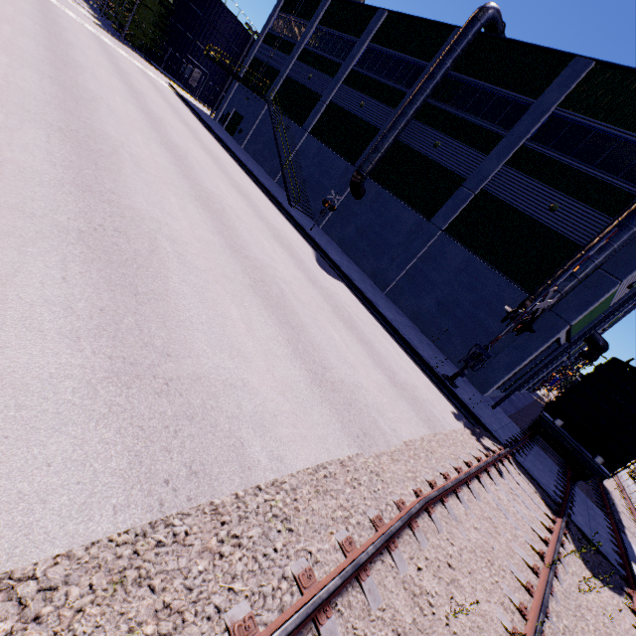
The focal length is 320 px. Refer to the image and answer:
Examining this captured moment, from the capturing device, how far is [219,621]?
2484 mm

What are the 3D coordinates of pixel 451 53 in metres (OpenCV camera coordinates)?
(7.80, -15.46, 18.56)

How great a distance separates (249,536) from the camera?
3.22 meters

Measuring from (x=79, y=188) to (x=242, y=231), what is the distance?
557cm

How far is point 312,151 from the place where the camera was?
2653cm

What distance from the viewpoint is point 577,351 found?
32.4 m

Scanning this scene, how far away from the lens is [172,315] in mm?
5270

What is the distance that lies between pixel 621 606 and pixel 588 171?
644 inches

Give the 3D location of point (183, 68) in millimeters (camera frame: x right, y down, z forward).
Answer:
(-20100, -37307, 47469)

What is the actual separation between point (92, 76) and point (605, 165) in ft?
79.3

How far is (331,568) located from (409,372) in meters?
8.83

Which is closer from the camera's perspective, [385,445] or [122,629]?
[122,629]

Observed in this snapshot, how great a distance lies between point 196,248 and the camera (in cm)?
784

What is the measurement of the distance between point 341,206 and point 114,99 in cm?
1440

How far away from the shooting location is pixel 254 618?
2605 mm

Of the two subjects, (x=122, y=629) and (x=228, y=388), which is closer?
(x=122, y=629)

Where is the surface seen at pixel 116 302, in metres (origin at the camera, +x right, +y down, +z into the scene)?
(-2.95, -0.23, 4.66)

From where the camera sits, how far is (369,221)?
21.9 metres

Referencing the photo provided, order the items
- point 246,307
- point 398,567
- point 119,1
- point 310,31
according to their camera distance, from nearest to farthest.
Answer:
point 398,567 < point 246,307 < point 310,31 < point 119,1

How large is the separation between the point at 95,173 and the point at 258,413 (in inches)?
274

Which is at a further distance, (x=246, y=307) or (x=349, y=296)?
(x=349, y=296)

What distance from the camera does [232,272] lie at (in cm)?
813

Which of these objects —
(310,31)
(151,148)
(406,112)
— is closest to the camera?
(151,148)
